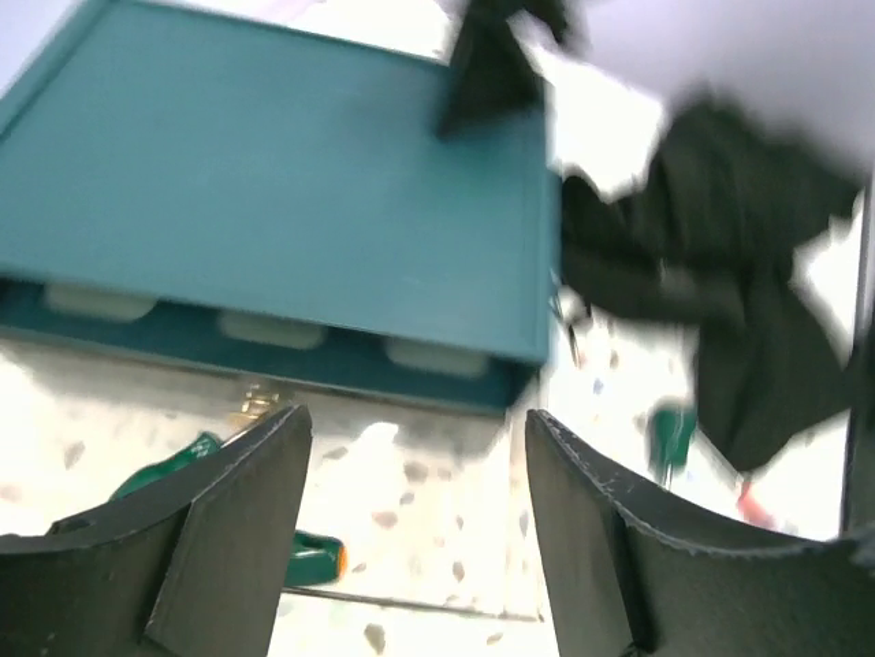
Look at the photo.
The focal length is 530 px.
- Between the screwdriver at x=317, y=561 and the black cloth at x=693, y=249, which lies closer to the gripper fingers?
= screwdriver
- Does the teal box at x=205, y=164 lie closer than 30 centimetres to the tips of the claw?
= yes
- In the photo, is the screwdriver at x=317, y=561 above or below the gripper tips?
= below
